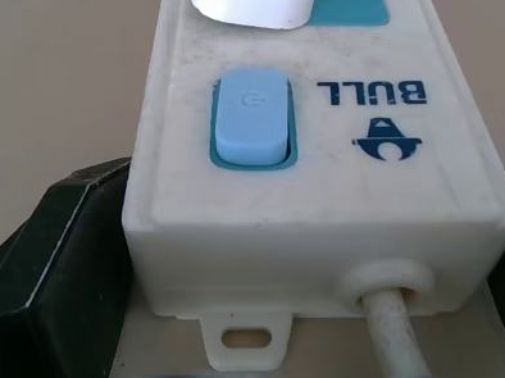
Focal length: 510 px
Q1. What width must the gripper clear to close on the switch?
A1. 1.1 cm.

